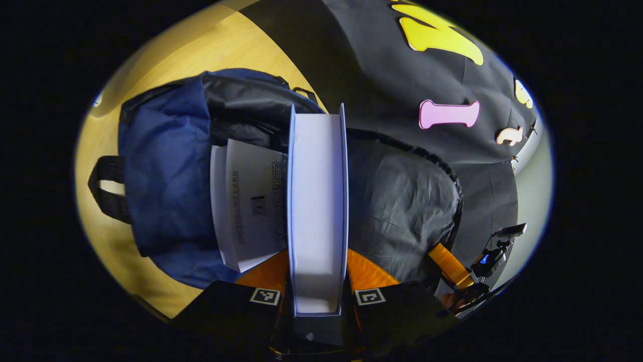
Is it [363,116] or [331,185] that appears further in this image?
[363,116]

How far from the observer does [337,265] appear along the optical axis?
3.81 inches

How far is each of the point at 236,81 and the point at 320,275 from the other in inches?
8.63

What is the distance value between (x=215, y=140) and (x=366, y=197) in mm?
193

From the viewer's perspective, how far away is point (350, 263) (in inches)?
4.24

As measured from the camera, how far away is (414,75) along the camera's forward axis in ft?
1.018

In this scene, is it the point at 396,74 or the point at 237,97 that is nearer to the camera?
the point at 237,97

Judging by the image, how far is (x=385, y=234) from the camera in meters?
0.159

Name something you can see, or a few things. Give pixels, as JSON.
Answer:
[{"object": "blue schoolbag", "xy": [166, 170]}]

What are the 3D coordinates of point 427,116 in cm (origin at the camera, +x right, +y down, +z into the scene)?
(37.0, -26.1, 41.9)

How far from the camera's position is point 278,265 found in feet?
0.335

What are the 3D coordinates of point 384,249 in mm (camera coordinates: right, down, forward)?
(71, 84, 155)

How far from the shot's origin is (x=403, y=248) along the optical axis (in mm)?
157

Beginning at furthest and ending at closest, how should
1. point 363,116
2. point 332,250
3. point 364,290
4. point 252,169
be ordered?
1. point 363,116
2. point 252,169
3. point 332,250
4. point 364,290

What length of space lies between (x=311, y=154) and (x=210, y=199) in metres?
0.132

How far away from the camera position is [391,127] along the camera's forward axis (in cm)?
48.5

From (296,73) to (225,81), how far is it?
1.020ft

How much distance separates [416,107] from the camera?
0.400 m
